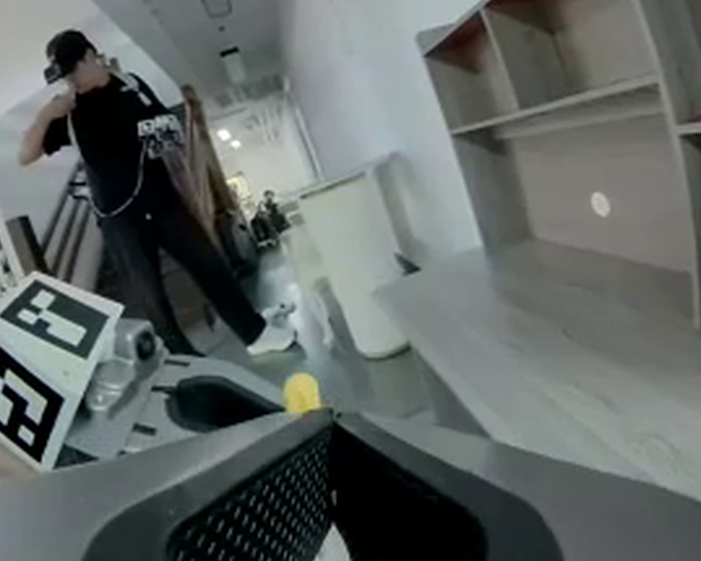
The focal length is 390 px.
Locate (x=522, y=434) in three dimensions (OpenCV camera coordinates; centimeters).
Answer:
(19.6, 18.0, 43.4)

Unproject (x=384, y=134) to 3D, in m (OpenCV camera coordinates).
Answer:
(0.169, -0.703, 1.822)

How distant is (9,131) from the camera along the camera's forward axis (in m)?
2.412

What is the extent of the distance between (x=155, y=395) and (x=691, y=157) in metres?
0.579

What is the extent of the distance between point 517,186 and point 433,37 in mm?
423

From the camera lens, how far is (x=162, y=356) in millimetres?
242

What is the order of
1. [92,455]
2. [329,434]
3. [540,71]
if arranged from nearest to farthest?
[329,434] → [92,455] → [540,71]

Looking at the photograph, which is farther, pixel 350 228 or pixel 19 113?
pixel 19 113

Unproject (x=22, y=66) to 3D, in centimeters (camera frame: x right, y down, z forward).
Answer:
(-326.4, -199.3, 281.6)

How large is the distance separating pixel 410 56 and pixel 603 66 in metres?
0.833

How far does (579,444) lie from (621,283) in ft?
1.205

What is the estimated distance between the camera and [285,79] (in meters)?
3.568

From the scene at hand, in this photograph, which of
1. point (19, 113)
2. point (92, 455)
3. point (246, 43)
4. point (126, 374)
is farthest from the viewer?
point (246, 43)

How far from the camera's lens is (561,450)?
15.35 inches

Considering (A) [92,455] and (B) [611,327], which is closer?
(A) [92,455]

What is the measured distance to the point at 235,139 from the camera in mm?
3798

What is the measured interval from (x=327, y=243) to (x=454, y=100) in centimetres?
75.6

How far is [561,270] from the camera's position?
2.481 feet

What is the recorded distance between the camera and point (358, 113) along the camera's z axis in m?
2.063

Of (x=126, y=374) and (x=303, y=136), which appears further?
(x=303, y=136)

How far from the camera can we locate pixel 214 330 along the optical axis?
2.485m

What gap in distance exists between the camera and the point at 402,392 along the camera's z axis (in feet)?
4.399

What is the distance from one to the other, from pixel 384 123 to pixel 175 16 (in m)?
2.313
